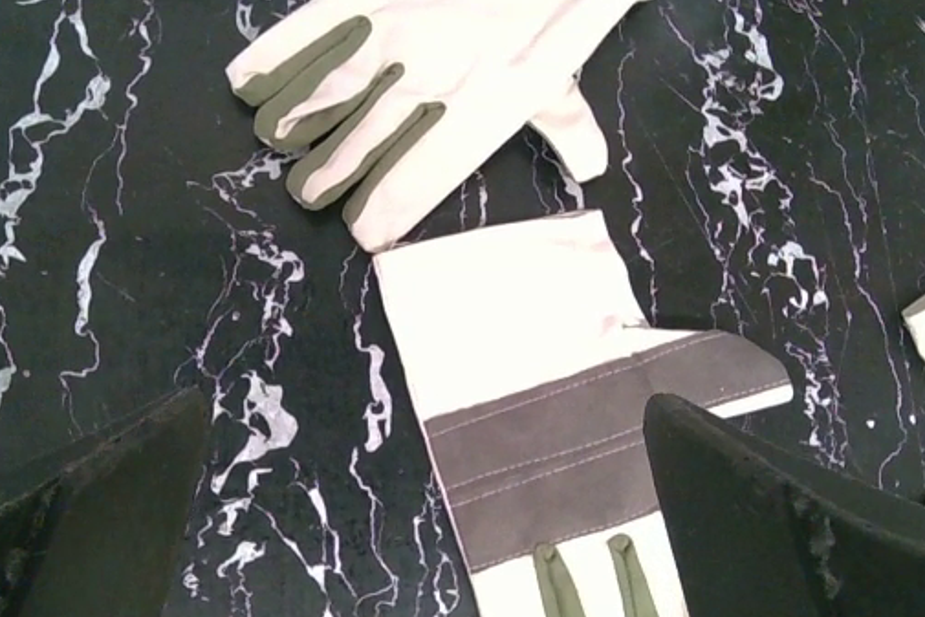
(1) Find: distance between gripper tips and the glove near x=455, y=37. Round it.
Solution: approx. 30cm
